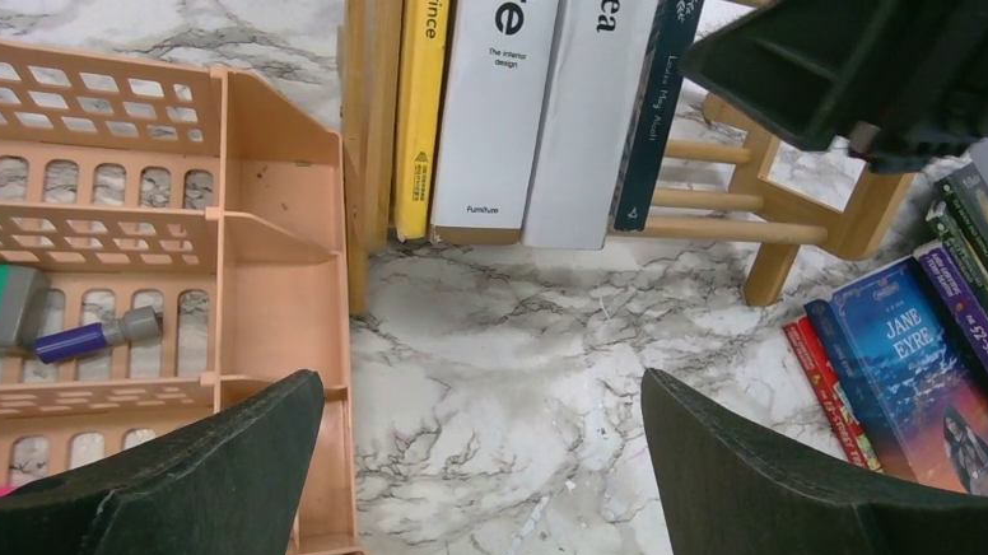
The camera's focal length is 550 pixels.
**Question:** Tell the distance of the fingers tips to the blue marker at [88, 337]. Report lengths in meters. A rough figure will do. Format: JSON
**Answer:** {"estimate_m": 0.26}

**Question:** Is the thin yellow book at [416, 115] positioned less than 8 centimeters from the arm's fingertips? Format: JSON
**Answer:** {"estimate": false}

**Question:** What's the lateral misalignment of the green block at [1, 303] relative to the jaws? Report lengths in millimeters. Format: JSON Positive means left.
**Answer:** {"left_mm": 247}

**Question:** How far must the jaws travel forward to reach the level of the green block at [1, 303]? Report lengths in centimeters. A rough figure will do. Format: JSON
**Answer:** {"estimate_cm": 10}

